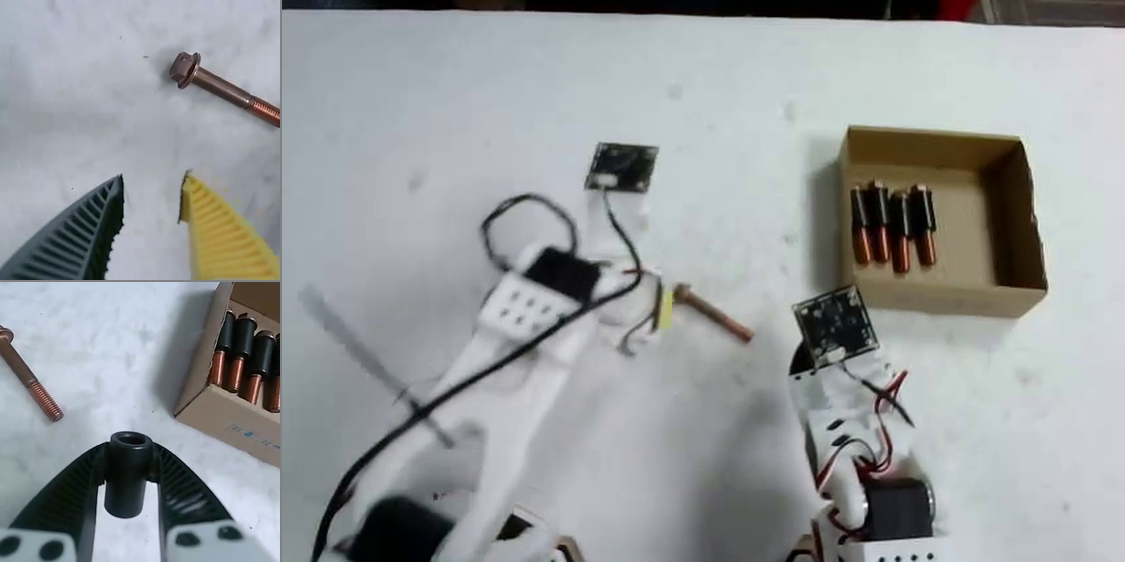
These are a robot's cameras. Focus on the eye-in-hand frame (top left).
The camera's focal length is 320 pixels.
What's the distance to the copper bolt at (228, 90) from the camera position?
Answer:
18.0 cm
i need the depth for the point at (263, 44)
Answer:
18.6 cm
distance camera the point at (45, 187)
Answer:
18.8 cm
Find the distance between the point at (248, 82) and the counter at (25, 71).
Answer:
12.8 cm
What's the distance between the copper bolt at (228, 90) and the point at (82, 160)?
Answer:
9.3 cm
